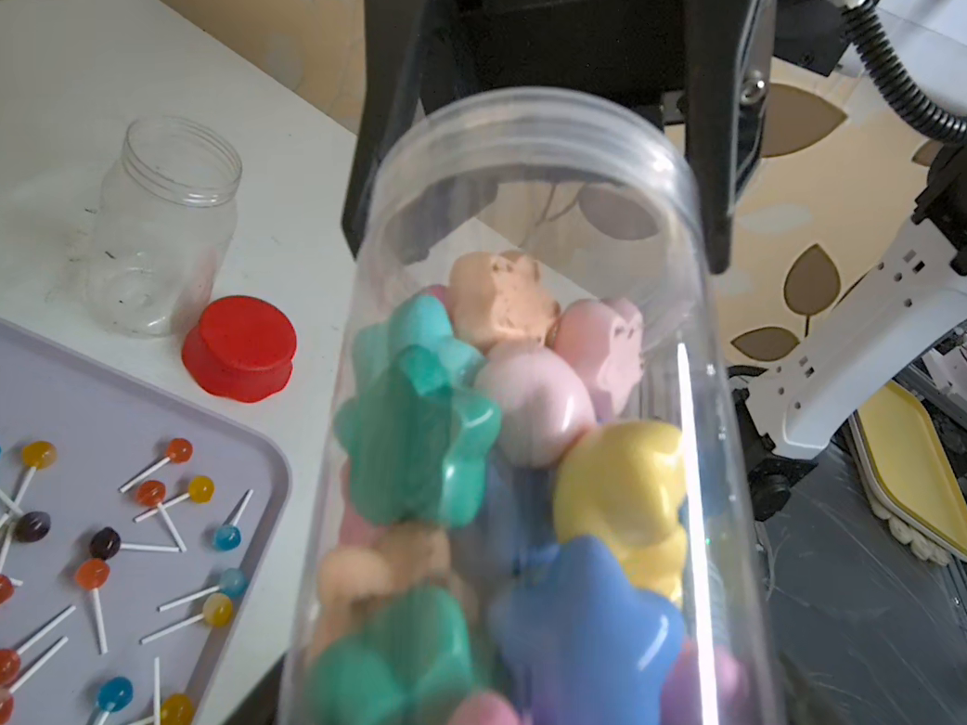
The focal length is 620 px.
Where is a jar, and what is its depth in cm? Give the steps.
Pixel: (166, 211)
Edge pixels: (139, 335), (187, 120)
Span in the image = sqrt((187 - 139)**2 + (335 - 120)**2) = 220 px
Real span ~ 13.8 cm
Distance from the camera = focal length * real span / span in the image = 620 * 13.8 / 220 = 38.9 cm
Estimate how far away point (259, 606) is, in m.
0.359
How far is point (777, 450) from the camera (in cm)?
51.5
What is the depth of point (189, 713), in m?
0.307
